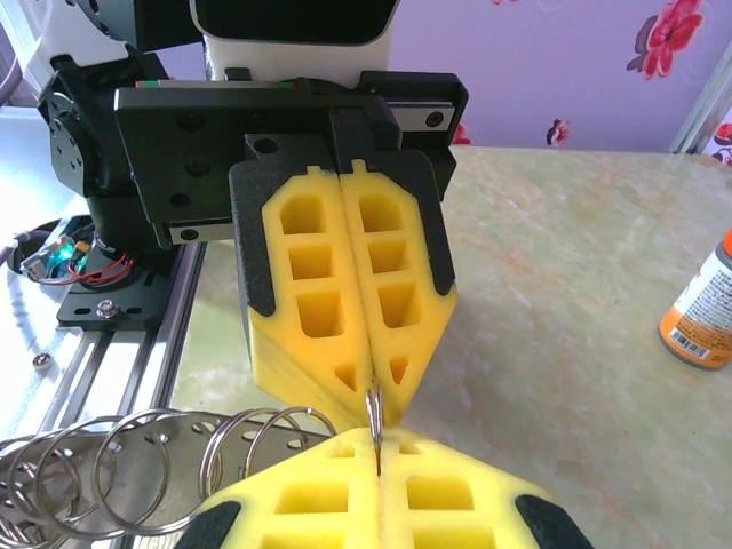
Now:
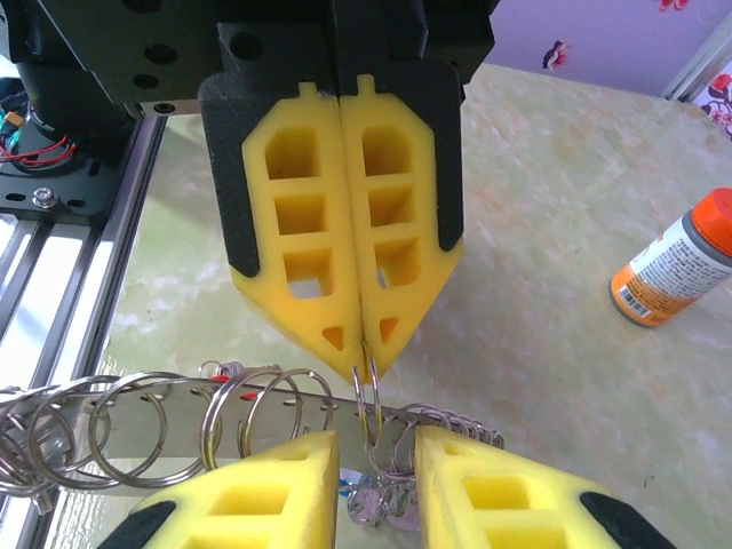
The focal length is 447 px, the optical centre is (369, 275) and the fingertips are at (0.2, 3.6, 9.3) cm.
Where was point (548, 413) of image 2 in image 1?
[621, 470]
